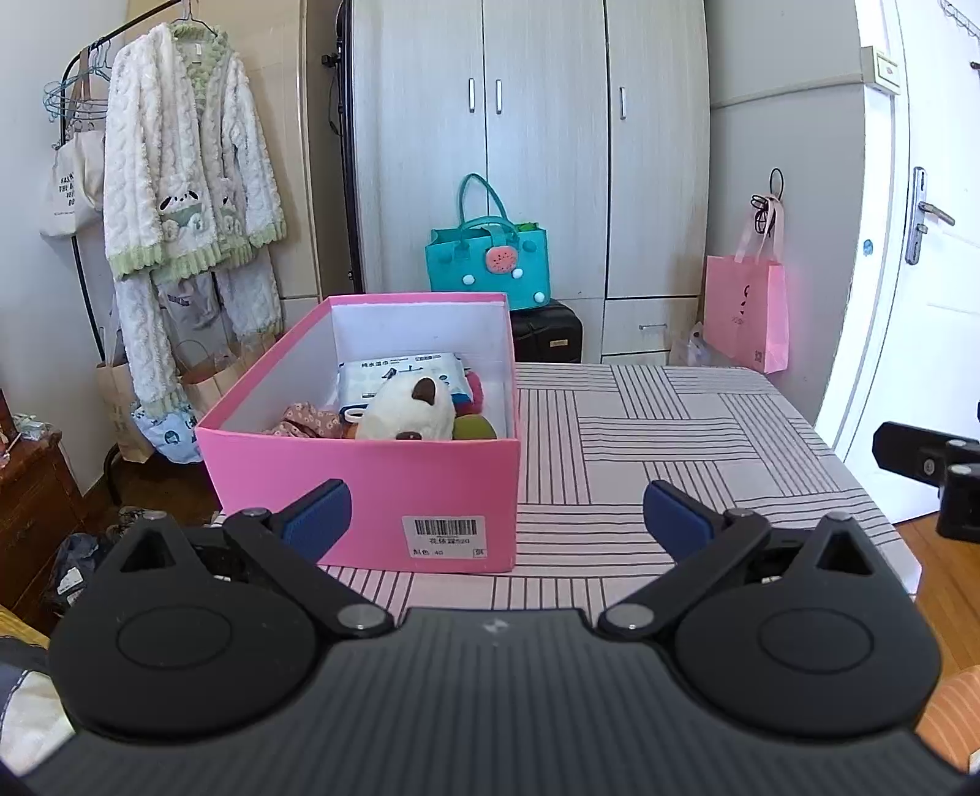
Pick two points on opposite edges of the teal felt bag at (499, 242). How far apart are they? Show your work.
Physical size ≈ 27.2 cm
Endpoints: (441, 229), (547, 254)
Size in pixels = √((547 - 441)² + (254 - 229)²) = 109 px
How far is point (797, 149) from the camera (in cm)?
80.1
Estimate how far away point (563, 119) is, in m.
1.096
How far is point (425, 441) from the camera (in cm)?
23.5
